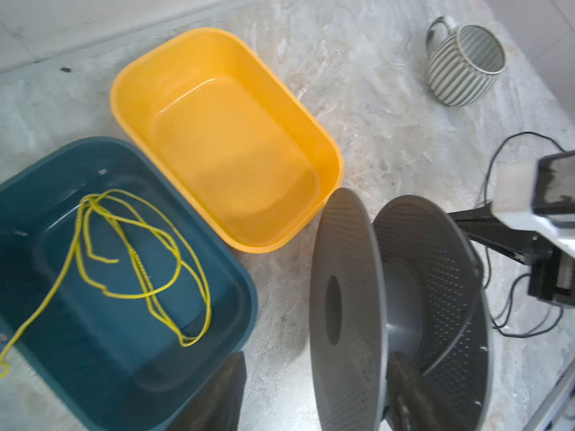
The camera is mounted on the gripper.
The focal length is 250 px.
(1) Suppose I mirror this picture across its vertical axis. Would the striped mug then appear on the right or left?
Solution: left
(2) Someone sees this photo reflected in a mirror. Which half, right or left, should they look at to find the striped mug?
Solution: left
